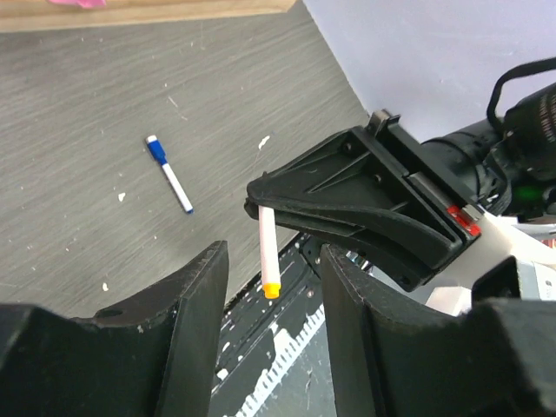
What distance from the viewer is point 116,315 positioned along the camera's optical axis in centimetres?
7.0

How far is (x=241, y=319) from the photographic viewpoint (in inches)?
18.40

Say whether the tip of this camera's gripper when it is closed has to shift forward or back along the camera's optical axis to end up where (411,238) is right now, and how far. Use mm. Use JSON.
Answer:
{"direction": "forward", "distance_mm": 39}

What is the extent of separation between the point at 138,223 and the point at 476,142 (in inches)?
14.25

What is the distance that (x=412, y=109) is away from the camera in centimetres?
71.1

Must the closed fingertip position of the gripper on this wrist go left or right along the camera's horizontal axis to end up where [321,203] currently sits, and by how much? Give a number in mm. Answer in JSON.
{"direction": "right", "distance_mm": 27}

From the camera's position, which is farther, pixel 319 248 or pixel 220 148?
pixel 319 248

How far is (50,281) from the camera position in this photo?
0.352 metres

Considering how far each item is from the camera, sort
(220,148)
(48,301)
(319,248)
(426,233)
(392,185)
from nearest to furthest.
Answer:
(426,233), (392,185), (48,301), (220,148), (319,248)

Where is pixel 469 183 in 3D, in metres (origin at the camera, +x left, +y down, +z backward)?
(-0.121, -0.017, -0.214)

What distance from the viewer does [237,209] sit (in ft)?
1.633

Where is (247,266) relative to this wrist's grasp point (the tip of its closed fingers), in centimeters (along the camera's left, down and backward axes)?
(4.2, 6.4, -34.0)

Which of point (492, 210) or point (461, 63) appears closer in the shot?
point (492, 210)

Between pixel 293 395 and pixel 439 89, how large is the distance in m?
0.603

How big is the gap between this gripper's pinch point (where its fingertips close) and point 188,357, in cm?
7.1

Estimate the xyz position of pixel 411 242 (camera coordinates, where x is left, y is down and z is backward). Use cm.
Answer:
(-7.4, 1.8, -19.0)

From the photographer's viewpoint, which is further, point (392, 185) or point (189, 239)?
point (189, 239)

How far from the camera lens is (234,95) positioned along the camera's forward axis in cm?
53.3

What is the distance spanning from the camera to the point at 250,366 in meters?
0.461

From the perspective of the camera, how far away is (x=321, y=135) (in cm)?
62.9

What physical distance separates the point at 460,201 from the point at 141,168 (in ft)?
1.206

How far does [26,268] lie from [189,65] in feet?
1.102

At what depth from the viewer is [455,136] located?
23.5cm

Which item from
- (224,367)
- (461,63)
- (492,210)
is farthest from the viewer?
(461,63)

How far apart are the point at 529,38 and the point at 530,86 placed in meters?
0.074

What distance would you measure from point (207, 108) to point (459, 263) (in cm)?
40.8

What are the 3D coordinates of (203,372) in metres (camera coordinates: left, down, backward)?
(0.023, 0.049, -0.103)
